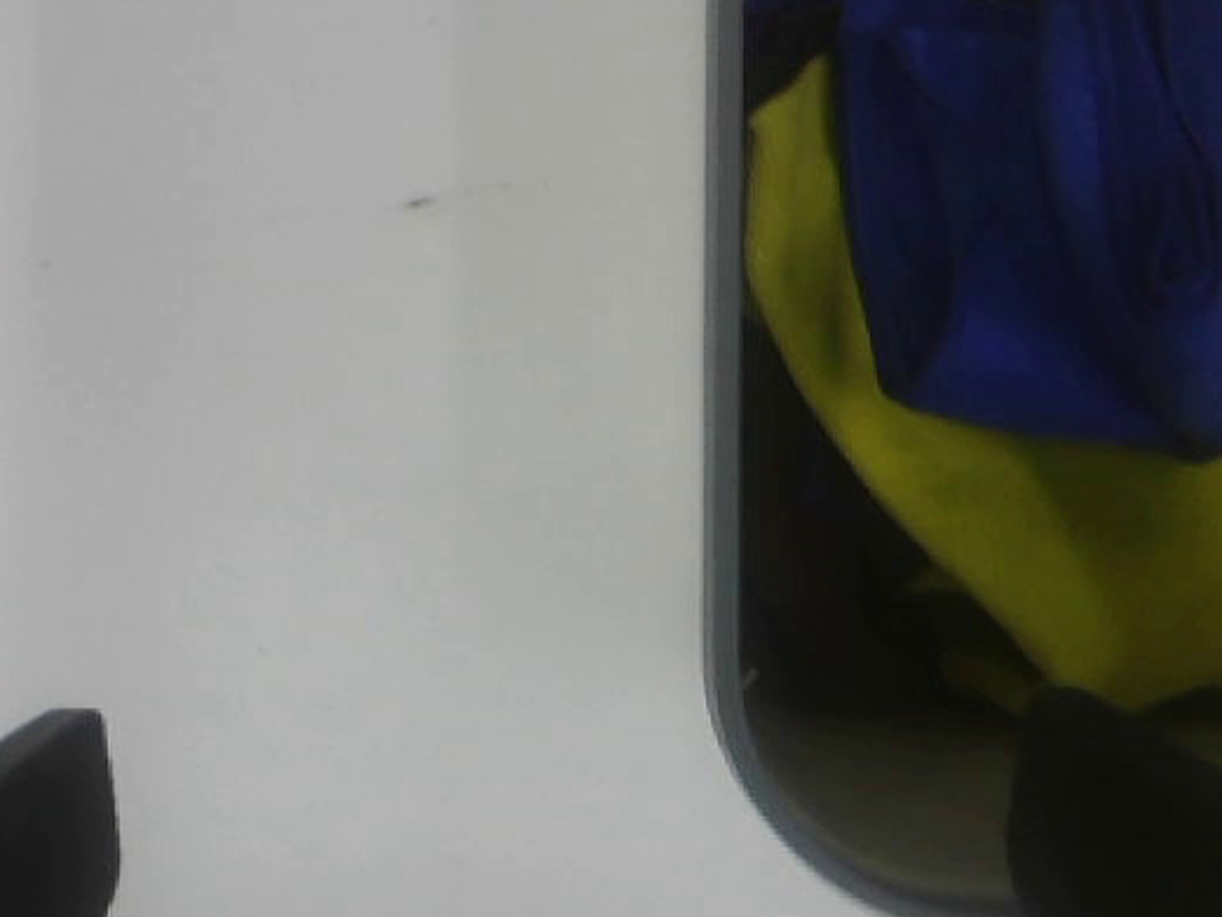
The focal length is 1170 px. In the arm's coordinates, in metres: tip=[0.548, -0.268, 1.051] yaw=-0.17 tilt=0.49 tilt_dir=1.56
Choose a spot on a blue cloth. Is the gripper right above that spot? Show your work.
Blue cloth: pixel (1047, 193)
Where the gripper would land: (600, 665)
Error right in the image ≈ 0.128 m
Error up in the image ≈ 0.138 m
Image right, in the arm's axes = (cos(yaw), sin(yaw)) = (cos(-0.17), sin(-0.17)) = (0.986, -0.169)
Image up, in the arm's axes = (-sin(yaw), cos(yaw)) = (0.169, 0.986)
Move = error right * image right + error up * image up = 0.128 * (0.986, -0.169) + 0.138 * (0.169, 0.986) = (0.150, 0.114) m
Goal = tip + move = (0.548, -0.268) + (0.150, 0.114) = (0.698, -0.154) m
Length of the move = sqrt(0.150^2 + 0.114^2) = 0.188 m
Lined up (within 0.02 m)? 0.188 >= 0.02, so no
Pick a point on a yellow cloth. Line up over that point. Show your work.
Yellow cloth: pixel (976, 498)
Where the gripper would land: (600, 665)
Error right in the image ≈ 0.111 m
Error up in the image ≈ 0.053 m
Image right, in the arm's axes = (cos(yaw), sin(yaw)) = (cos(-0.17), sin(-0.17)) = (0.986, -0.169)
Image up, in the arm's axes = (-sin(yaw), cos(yaw)) = (0.169, 0.986)
Move = error right * image right + error up * image up = 0.111 * (0.986, -0.169) + 0.053 * (0.169, 0.986) = (0.118, 0.033) m
Goal = tip + move = (0.548, -0.268) + (0.118, 0.033) = (0.666, -0.235) m
Length of the move = sqrt(0.118^2 + 0.033^2) = 0.123 m
Lined up before the move (within 0.02 m)? 0.123 >= 0.02, so no
